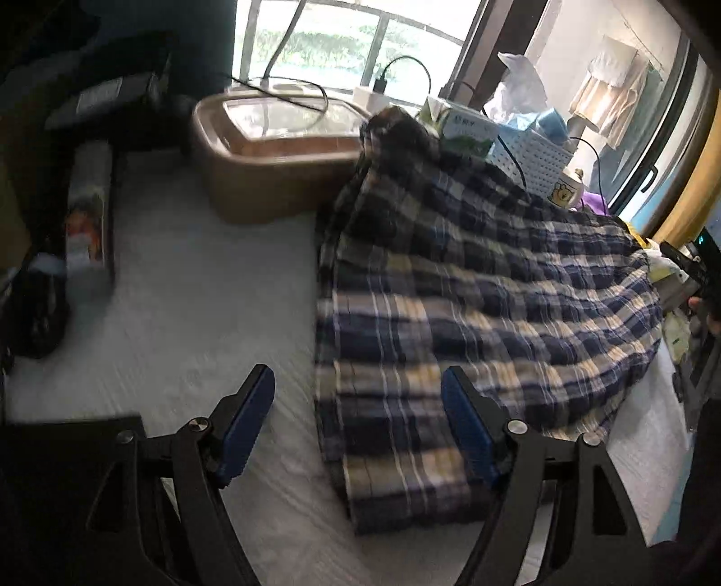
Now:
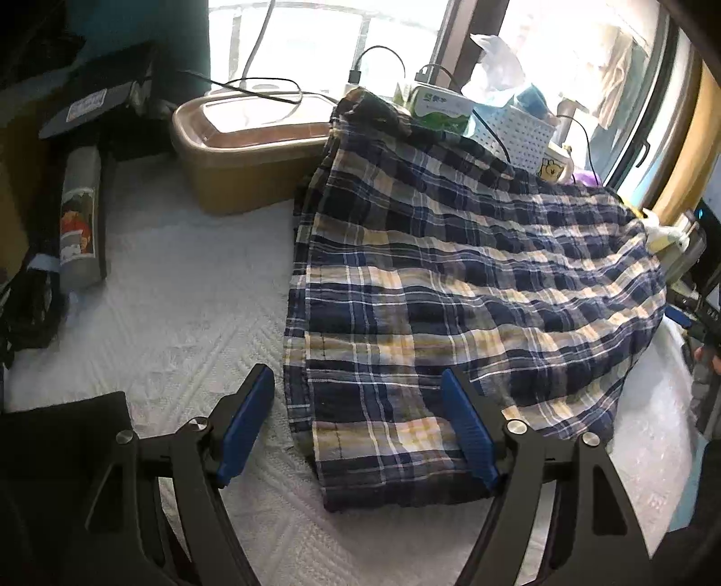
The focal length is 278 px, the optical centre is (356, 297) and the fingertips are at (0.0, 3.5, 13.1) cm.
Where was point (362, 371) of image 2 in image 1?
[391, 403]
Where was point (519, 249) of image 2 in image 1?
[530, 279]
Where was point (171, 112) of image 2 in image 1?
[190, 109]
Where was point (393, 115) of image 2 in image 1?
[424, 137]
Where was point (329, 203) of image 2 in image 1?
[356, 226]
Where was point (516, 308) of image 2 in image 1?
[527, 342]
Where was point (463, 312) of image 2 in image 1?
[482, 345]
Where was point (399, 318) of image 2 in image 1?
[424, 349]
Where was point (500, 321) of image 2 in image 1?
[514, 354]
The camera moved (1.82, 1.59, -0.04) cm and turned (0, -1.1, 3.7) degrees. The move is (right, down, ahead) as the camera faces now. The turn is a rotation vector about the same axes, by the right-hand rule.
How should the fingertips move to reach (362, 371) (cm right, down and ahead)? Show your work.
Same point in image 1: (391, 403)
Lens distortion: small
Corrected for the turn = (391, 403) rotated by (0, 1.1, -3.7) degrees = (403, 401)
Shift in x = 403 - 362 = 41 px
Pixels from centre = 403 - 356 = 47 px
Depth = (focal length × move right - pixels from centre × move ahead) / shift = (278 × 1.82 - 47 × (-0.04)) / 41 = (505.96 - (-1.88)) / 41 = 507.84 / 41 = 12.4 cm
Right of the camera = (x - centre x) × depth / focal length = (362 - 356) × 12.4 / 278 = 0.3 cm
Down from the camera = (y - centre y) × depth / focal length = (371 - 297) × 12.4 / 278 = 3.3 cm
From the fingertips = (right, down, depth) - fingertips = (0.3, 3.3, 12.4) - (0.0, 3.5, 13.1) = (0.3, -0.2, -0.7) cm
Would the fingertips close on that exact spot? yes
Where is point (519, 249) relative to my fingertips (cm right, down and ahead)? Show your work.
Same point in image 1: (530, 279)
Lens distortion: too large to triangulate
Depth ≈ 21.5 cm
Right of the camera ≈ 14.6 cm
Down from the camera ≈ -4.2 cm
From the fingertips = (right, down, depth) - fingertips = (14.6, -4.2, 21.5) - (0.0, 3.5, 13.1) = (14.6, -7.7, 8.4) cm
Would the fingertips close on that exact spot? no
